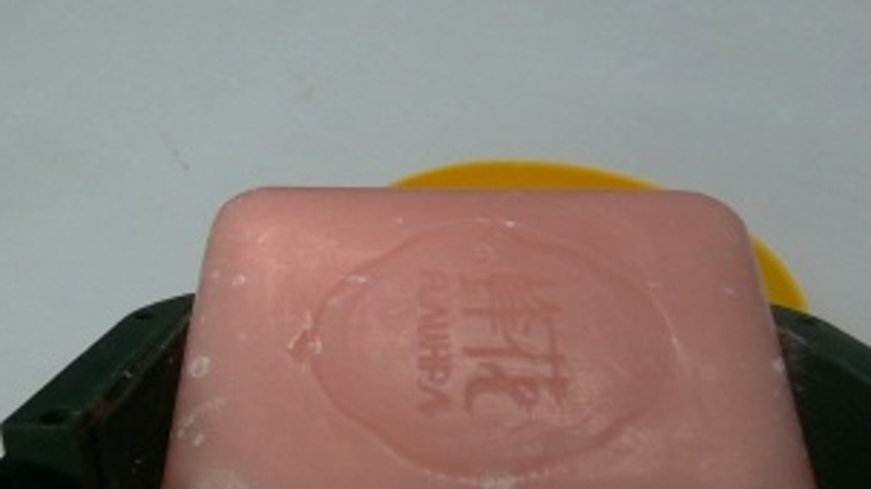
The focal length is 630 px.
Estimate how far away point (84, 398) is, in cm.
6.8
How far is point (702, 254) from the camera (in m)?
0.080
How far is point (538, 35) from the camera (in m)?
0.302
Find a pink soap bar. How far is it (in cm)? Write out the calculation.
Pixel: (487, 407)
Opposite edges: (182, 385), (786, 385)
Size in the image = 786 − 182 = 604 px
Real size ≈ 7.1 cm
Depth = focal length × real size ÷ size in the image = 630 × 7.1 ÷ 604 = 7.4 cm
